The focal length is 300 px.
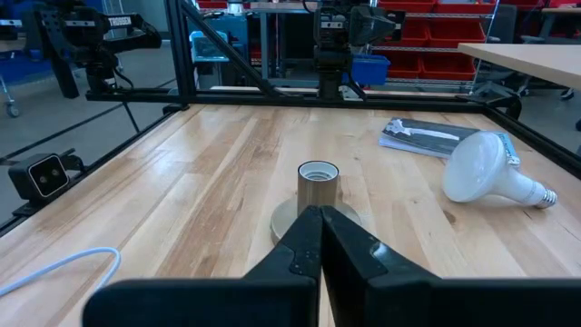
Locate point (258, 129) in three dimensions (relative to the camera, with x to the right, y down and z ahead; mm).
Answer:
(-65, -70, 593)

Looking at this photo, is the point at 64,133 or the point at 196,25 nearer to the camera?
the point at 196,25

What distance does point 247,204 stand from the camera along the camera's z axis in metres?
0.368

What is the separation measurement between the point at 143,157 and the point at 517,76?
3.688m

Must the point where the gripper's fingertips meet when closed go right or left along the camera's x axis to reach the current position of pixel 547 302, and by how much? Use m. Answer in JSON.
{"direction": "right", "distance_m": 0.020}

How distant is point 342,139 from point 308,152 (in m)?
0.086

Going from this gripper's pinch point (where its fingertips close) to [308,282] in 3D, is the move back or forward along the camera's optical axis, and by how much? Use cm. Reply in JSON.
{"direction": "back", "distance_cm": 7.3}

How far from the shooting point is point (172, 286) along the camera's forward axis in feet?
0.113

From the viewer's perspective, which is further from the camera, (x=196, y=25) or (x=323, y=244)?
(x=196, y=25)

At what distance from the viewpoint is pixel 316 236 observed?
78 millimetres

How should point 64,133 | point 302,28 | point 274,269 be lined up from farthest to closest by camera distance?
point 302,28 > point 64,133 > point 274,269

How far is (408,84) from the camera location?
2.696m

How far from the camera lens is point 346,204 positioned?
356mm

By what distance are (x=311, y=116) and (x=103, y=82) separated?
0.544 meters

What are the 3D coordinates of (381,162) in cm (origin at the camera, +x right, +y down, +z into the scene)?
(14.5, -0.4, 47.1)

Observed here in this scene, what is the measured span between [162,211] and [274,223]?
0.461ft

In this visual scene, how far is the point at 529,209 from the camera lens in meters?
0.361

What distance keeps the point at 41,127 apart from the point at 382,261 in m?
3.369

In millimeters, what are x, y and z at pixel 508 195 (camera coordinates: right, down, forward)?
(254, 37, 341)

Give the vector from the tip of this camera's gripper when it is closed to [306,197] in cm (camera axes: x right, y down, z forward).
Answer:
(0.5, 1.4, 18.0)

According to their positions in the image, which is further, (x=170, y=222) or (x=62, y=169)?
(x=62, y=169)

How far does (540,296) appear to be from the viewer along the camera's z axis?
0.035m

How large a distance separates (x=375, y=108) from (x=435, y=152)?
25.2 cm

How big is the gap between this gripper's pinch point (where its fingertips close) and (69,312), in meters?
0.250

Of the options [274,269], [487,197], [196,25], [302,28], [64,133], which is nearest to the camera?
[274,269]

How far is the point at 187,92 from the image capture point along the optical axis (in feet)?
2.410

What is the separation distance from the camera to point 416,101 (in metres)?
0.708
